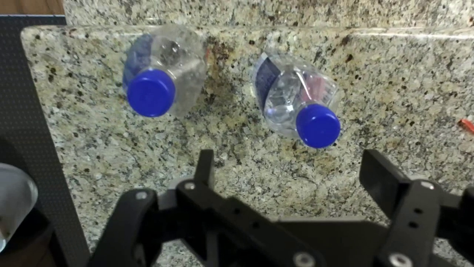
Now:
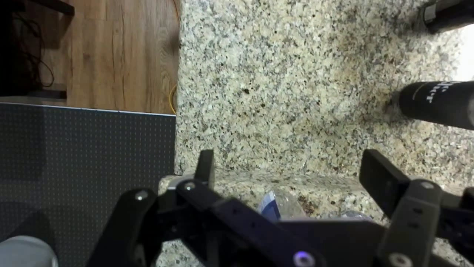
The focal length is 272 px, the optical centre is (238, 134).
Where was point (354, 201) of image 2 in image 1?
[279, 40]
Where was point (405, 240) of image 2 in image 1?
on the gripper
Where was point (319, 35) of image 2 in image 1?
out of view
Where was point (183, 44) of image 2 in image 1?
out of view
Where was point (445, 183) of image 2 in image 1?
[405, 28]
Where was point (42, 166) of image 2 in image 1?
out of view
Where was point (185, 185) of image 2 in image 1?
on the gripper
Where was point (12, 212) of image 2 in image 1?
out of view
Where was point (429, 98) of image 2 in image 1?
out of view
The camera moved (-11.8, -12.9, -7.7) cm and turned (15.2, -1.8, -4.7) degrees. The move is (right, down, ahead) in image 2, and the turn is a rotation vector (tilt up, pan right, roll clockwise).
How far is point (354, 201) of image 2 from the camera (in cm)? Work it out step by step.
In image 1: (279, 40)
Lens distortion: small
Corrected for the turn = (279, 40) rotated by (-15.2, 1.8, 4.7) degrees = (290, 119)
Shift in y = 119 − 201 = -82 px
Pixels from centre = 119 − 134 = -15 px
Depth = (focal length × move down − pixels from centre × move ahead) ÷ shift = (272 × (-12.9) − (-15) × (-7.7)) ÷ (-82) = (-3508.8 − 115.5) ÷ (-82) = -3624.3 ÷ (-82) = 44.2 cm
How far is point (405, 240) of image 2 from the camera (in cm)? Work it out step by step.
In image 1: it moves with the camera, so can't triangulate
Depth ≈ 7.6 cm
